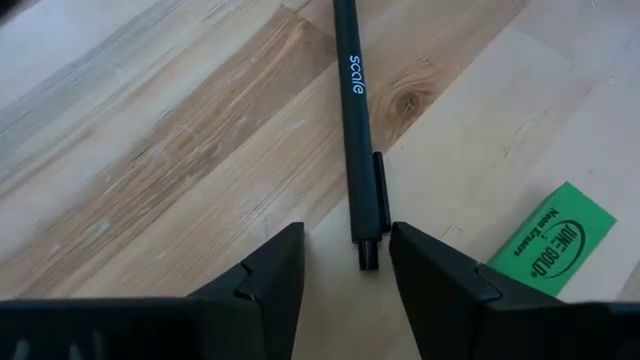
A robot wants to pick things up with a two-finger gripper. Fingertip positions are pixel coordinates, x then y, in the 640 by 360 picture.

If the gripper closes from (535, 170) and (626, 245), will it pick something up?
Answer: Yes

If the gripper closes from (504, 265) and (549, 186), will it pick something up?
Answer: No

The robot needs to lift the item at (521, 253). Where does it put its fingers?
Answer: [[496, 198], [605, 289]]

